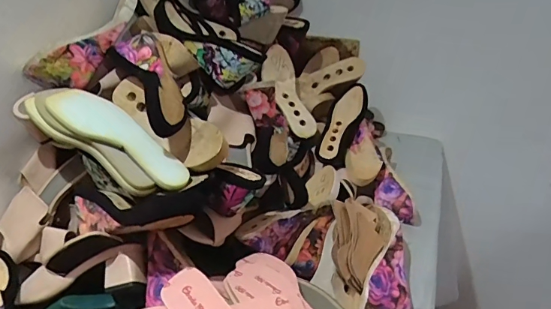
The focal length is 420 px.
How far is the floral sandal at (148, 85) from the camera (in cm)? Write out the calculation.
Edges: (126, 40), (181, 128)
Actual size ~ 16.4 cm
Apparent size = sqrt((181 - 126)**2 + (128 - 40)**2) = 104 px
Distance from the camera = focal length * actual size / apparent size = 420 * 16.4 / 104 = 66.2 cm
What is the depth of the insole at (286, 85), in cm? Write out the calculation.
Edges: (270, 47), (307, 138)
Actual size ~ 23.5 cm
Apparent size = sqrt((307 - 270)**2 + (138 - 47)**2) = 98 px
Distance from the camera = focal length * actual size / apparent size = 420 * 23.5 / 98 = 100.7 cm
